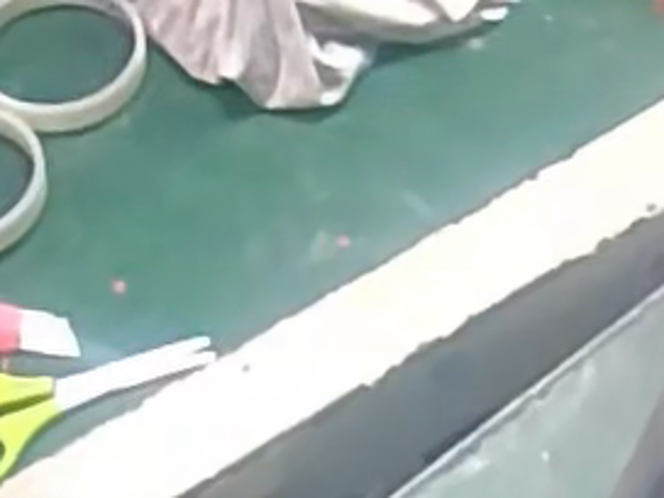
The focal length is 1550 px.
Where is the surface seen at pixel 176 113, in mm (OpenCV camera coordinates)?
(-73, -64, 734)

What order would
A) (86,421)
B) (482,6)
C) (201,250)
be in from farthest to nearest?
(482,6)
(201,250)
(86,421)

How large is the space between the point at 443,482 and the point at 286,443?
0.066 metres

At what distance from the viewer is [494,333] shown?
665 millimetres

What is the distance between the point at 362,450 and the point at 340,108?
0.548ft

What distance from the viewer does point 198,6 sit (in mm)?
724

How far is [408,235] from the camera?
68.8cm

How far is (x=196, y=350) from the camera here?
0.648 metres

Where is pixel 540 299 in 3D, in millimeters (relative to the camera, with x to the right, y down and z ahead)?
(90, 22, 670)

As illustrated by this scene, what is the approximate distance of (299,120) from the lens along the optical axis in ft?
2.383

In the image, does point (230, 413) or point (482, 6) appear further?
point (482, 6)

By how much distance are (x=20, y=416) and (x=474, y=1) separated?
11.98 inches

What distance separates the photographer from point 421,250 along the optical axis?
0.681 m

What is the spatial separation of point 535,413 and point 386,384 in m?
0.063

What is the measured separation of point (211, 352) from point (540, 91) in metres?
0.209

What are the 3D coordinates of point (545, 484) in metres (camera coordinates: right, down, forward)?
(0.087, 0.096, 0.630)

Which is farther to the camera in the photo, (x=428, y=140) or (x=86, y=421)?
(x=428, y=140)

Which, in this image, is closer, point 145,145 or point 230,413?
point 230,413

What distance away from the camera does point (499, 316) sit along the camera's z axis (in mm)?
664

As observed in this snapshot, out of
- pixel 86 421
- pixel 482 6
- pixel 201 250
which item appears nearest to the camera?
pixel 86 421

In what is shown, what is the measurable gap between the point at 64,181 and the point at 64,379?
0.116 meters

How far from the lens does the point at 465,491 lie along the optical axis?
62.3cm

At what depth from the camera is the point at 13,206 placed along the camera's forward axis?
2.261 ft
